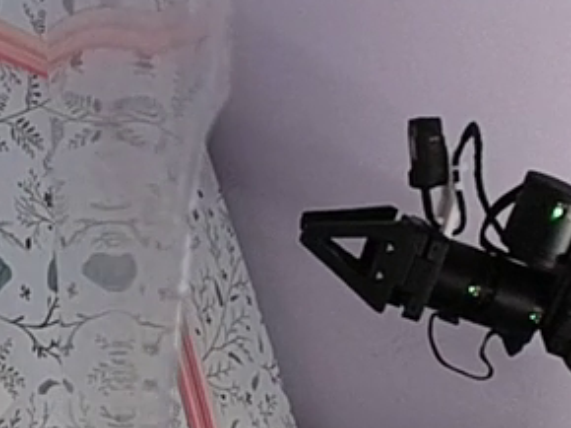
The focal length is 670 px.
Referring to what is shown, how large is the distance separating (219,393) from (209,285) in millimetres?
118

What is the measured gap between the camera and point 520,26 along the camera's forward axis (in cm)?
77.9

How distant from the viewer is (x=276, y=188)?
871 millimetres

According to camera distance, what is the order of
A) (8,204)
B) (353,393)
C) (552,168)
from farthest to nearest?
(353,393) > (552,168) > (8,204)

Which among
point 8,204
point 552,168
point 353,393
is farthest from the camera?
point 353,393

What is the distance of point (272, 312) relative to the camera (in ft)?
2.866

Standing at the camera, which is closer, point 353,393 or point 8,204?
point 8,204

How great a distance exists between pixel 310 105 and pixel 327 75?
1.74 inches

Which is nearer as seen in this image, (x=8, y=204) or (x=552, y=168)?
(x=8, y=204)

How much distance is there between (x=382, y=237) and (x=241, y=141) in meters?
0.437

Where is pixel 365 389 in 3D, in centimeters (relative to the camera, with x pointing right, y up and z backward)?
(10.6, -22.4, -84.4)

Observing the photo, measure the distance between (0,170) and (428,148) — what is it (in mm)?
310

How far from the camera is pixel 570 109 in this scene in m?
0.767

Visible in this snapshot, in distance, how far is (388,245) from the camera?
0.480 metres

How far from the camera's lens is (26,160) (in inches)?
18.28

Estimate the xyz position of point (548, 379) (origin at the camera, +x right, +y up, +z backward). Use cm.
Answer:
(33.1, -20.6, -78.3)

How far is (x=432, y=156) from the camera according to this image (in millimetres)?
496

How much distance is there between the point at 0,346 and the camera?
14.85 inches

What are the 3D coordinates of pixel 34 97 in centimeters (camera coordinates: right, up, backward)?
(-19.8, 9.2, -49.9)

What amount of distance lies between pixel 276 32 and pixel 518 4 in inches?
12.53

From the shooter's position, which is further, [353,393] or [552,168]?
[353,393]

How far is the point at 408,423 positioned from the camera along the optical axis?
83.1 centimetres

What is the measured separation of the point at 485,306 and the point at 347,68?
0.429m
